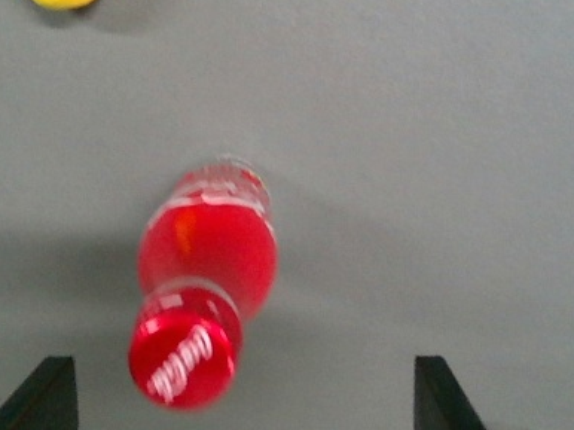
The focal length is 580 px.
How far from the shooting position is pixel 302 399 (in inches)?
13.69

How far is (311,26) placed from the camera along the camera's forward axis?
0.974ft

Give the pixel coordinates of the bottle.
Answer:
(204, 274)

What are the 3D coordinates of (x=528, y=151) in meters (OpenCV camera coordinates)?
(0.136, -0.036, 0.323)

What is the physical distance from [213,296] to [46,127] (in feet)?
0.660

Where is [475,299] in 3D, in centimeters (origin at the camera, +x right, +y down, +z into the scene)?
(11.0, 4.9, 34.2)

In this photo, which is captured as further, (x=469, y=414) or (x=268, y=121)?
(x=268, y=121)

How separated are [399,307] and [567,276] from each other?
10.2 centimetres

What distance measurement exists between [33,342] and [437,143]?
25.3 cm

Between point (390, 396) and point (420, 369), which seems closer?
point (420, 369)

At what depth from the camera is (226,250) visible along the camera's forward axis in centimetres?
18.0

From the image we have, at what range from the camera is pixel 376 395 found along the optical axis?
1.151 feet

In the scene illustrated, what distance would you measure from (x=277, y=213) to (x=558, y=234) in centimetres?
16.4

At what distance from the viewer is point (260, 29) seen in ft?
0.968

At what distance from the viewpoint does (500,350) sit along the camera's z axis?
13.81 inches

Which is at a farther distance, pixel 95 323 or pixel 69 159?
pixel 95 323

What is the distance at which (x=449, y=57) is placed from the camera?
0.307 metres

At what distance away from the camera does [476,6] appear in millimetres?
301
